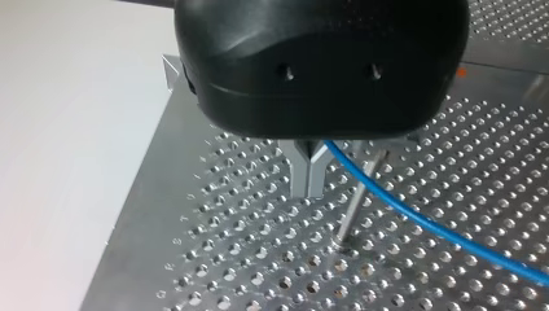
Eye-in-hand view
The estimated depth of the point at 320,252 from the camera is 29.9 centimetres.
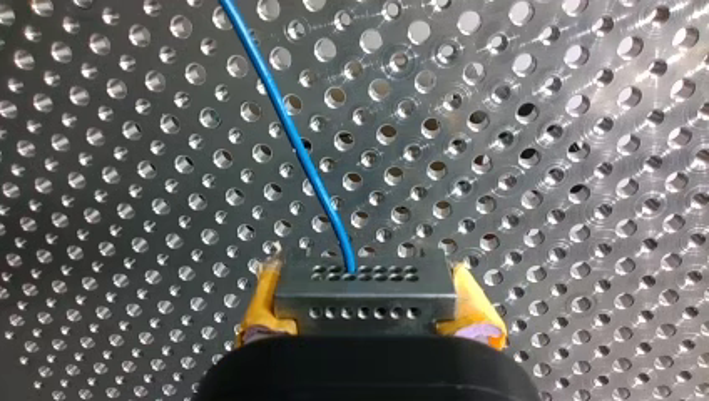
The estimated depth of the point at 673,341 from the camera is 25.4 centimetres.
